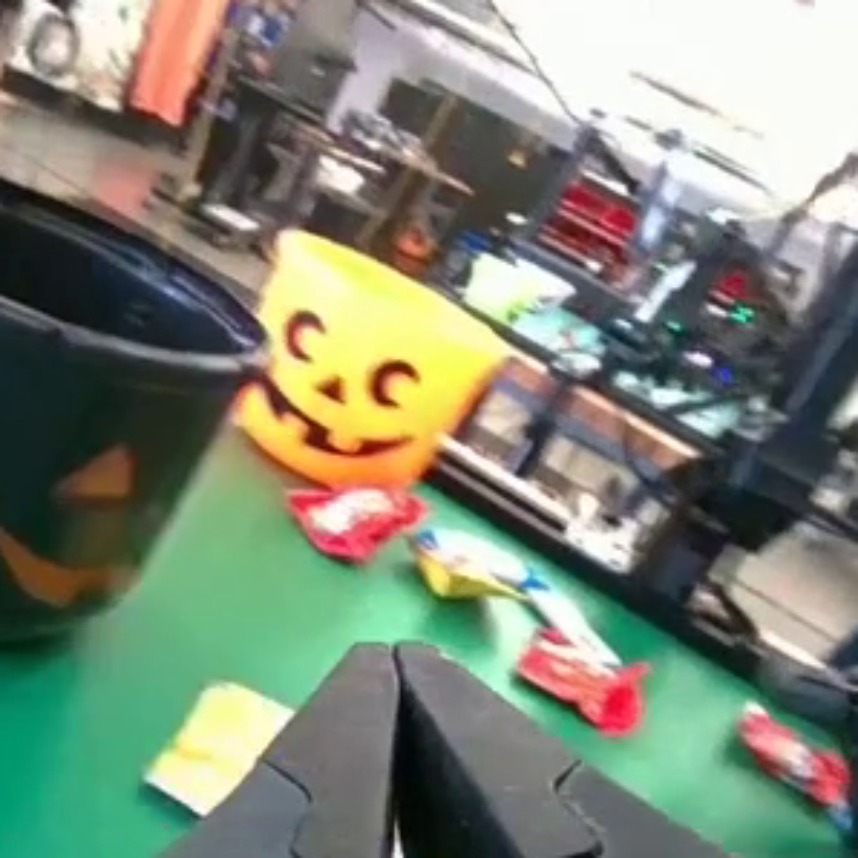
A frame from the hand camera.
- Hmm, which would you say is smaller in real life, the black bucket at (15, 361) or the red packet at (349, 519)?
(A) the black bucket
(B) the red packet
- (B)
- The black bucket at (15, 361) is where the red packet has to end up. Which way does it move, left or right?
(A) right
(B) left
- (B)
- On screen, must the red packet move down or up to reach the black bucket at (15, 361)?
(A) up
(B) down
- (A)
- Tell me whether the red packet has to head closer to the camera or farther from the camera to reach the black bucket at (15, 361).
(A) closer
(B) farther
- (A)
